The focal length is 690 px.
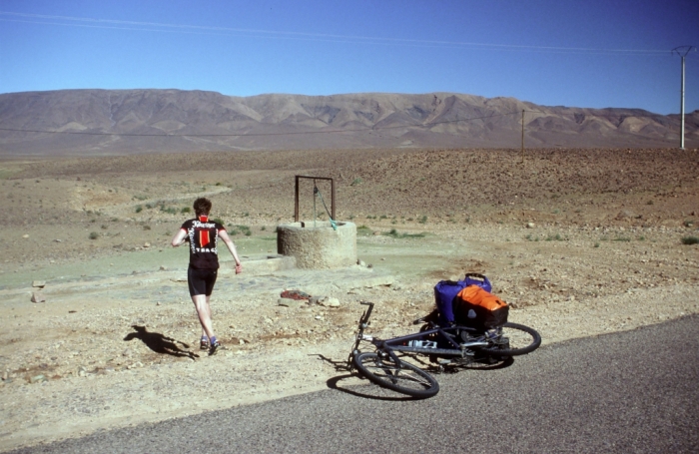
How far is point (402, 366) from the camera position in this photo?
19.1 ft

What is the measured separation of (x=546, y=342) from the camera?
7.09 metres

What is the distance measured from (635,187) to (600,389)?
2536 cm

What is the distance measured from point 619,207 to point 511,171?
10.4 meters

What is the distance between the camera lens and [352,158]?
2382 inches

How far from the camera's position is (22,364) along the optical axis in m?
6.84

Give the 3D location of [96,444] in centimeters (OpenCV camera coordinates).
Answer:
(-169, 146, 464)

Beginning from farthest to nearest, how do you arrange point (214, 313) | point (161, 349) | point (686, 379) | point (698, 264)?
point (698, 264) → point (214, 313) → point (161, 349) → point (686, 379)

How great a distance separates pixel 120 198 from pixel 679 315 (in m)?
30.6

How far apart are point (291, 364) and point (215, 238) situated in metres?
1.59

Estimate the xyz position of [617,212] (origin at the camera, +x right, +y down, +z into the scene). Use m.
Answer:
(9.59, -0.54, 24.78)

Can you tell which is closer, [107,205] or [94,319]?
[94,319]

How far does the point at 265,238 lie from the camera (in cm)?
1822

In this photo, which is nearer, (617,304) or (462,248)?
(617,304)

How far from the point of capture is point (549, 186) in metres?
31.8

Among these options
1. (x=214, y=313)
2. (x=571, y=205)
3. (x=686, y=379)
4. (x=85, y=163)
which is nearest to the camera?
(x=686, y=379)

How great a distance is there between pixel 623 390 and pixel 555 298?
4.46 metres

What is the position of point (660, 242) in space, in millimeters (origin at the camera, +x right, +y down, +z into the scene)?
(7686, 395, 17125)

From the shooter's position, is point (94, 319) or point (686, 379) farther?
point (94, 319)

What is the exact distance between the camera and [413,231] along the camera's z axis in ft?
70.7

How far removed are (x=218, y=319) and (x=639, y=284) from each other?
6.51 metres

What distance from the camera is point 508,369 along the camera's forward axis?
621cm

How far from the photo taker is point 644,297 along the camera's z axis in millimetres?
9438
